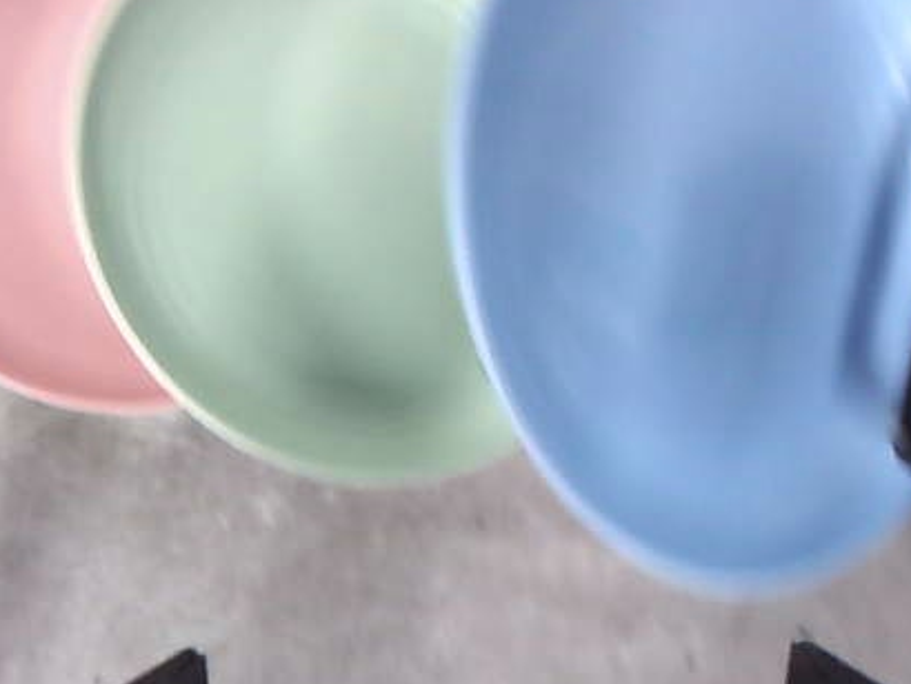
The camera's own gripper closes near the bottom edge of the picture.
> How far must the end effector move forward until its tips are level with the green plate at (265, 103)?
Close to 261 millimeters.
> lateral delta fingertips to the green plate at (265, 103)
Close to 79 millimeters left.
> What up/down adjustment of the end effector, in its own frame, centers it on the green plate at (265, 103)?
Move the gripper 55 millimeters up.
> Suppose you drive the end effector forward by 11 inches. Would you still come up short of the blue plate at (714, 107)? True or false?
False
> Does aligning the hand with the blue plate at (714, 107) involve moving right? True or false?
True
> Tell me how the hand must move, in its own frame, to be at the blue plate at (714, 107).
You'd move 61 millimeters right, 57 millimeters up and 190 millimeters forward.
